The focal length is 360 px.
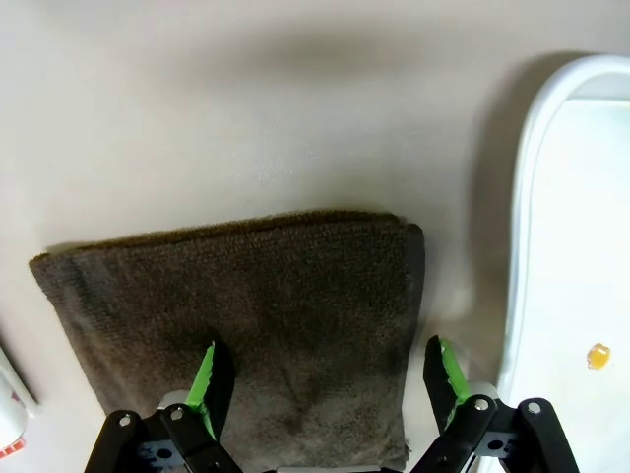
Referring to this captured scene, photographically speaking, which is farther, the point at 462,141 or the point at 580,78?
the point at 462,141

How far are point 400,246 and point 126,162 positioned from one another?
11.0 centimetres

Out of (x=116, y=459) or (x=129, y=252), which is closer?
(x=116, y=459)

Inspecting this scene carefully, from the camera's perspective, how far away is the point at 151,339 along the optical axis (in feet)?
0.477

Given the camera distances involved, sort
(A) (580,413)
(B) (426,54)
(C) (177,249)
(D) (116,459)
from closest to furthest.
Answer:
1. (D) (116,459)
2. (B) (426,54)
3. (C) (177,249)
4. (A) (580,413)

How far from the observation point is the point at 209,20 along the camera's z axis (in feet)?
0.349

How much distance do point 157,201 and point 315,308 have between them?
2.96 inches

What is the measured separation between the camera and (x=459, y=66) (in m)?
0.110

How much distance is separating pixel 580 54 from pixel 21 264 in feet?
0.926

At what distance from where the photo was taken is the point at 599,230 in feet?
0.419

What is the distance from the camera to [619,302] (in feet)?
0.464

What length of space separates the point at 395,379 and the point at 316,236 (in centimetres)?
7.8

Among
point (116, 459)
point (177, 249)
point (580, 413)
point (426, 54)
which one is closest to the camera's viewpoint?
point (116, 459)

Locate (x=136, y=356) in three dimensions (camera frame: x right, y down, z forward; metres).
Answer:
(-0.083, 0.052, 0.148)

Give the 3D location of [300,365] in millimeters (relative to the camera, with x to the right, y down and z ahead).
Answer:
(-6, 51, 147)

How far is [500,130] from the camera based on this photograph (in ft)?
0.385

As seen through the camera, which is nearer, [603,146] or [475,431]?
[475,431]

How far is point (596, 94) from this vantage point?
10.3 cm

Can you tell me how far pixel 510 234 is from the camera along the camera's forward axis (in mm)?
131

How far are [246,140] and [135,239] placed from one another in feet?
0.202

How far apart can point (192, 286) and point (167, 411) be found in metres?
0.054

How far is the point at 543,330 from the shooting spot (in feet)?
0.478

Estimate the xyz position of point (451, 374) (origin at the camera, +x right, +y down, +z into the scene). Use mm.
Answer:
(44, 41, 104)
